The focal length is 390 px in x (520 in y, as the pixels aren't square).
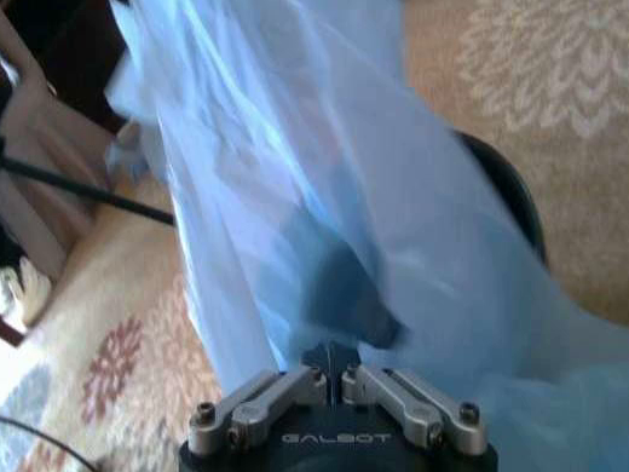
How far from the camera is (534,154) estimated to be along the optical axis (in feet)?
1.849

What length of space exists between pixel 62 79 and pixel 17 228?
717 millimetres

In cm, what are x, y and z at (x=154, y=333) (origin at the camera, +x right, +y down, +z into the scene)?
(-37.4, 17.0, 90.7)

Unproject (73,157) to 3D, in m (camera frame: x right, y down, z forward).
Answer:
(-0.943, -0.229, 1.502)

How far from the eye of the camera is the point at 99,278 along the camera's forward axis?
1.259m

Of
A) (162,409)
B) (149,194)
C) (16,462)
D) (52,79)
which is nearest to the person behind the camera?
(162,409)

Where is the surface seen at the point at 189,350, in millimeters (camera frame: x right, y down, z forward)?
(-256, 175, 799)

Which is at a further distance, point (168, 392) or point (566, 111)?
point (168, 392)

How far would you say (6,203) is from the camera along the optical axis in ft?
4.488

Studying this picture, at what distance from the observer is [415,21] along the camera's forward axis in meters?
0.901

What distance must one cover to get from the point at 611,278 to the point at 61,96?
7.087 ft

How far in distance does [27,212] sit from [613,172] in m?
1.701

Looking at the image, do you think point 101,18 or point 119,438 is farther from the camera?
point 101,18

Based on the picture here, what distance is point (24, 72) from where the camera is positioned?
1449 mm

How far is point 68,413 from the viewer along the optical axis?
0.966 meters

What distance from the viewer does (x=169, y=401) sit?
2.478ft

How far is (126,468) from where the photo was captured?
2.410ft

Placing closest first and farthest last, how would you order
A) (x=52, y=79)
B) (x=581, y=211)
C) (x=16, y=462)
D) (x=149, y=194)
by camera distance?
(x=581, y=211)
(x=16, y=462)
(x=149, y=194)
(x=52, y=79)

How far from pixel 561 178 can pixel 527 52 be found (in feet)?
0.726

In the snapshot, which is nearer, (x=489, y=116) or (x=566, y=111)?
(x=566, y=111)

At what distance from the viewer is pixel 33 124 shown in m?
1.414

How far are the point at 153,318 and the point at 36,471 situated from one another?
1.281 ft

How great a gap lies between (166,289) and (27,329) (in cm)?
83.7
